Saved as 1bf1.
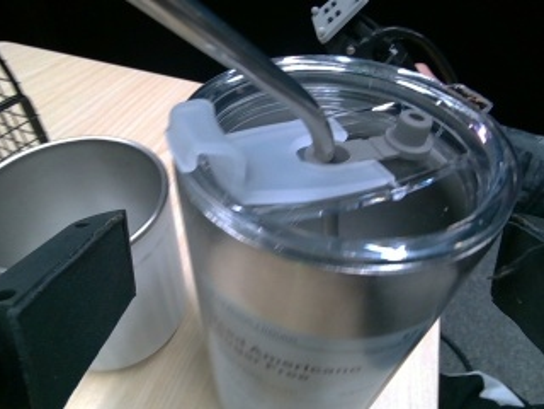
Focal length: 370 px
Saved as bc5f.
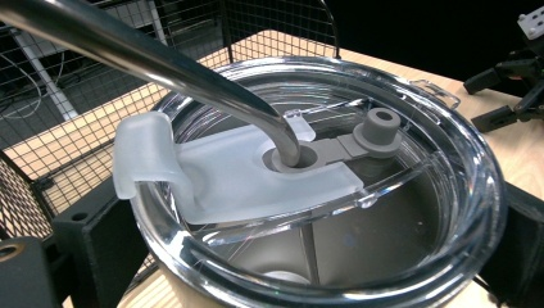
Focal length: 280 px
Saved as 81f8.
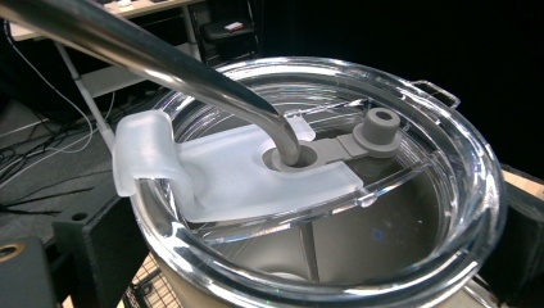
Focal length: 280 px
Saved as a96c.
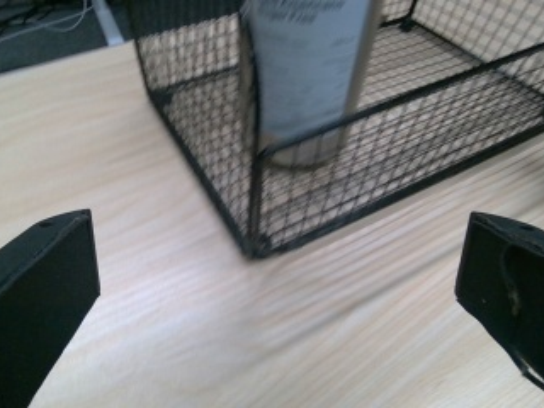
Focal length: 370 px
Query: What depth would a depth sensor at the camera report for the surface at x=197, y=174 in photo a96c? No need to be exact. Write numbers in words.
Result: twenty-eight centimetres
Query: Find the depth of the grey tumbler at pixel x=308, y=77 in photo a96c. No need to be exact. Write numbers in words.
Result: twenty-two centimetres
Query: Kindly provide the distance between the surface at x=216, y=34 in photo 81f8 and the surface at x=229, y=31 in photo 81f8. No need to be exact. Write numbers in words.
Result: eleven centimetres
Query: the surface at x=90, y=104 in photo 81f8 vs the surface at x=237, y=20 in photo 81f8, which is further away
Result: the surface at x=237, y=20 in photo 81f8
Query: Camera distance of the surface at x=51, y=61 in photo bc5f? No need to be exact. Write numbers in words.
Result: one hundred eighty centimetres
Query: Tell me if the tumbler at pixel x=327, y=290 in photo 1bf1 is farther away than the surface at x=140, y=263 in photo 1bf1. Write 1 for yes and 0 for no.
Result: 0
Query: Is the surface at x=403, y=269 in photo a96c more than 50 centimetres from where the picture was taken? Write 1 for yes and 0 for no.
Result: 0
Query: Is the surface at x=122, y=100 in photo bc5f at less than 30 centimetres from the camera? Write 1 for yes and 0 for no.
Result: 0
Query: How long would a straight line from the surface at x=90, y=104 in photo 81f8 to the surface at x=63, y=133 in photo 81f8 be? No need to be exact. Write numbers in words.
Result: forty centimetres
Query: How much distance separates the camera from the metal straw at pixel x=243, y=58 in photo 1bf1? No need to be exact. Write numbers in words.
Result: seven centimetres
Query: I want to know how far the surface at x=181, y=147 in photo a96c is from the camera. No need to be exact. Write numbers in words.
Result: twenty-nine centimetres
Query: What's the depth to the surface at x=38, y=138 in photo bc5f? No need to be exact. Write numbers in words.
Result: forty centimetres
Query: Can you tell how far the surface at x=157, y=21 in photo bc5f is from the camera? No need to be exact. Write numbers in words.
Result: one hundred ninety-five centimetres
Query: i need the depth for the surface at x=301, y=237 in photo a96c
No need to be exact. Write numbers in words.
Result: twenty-five centimetres
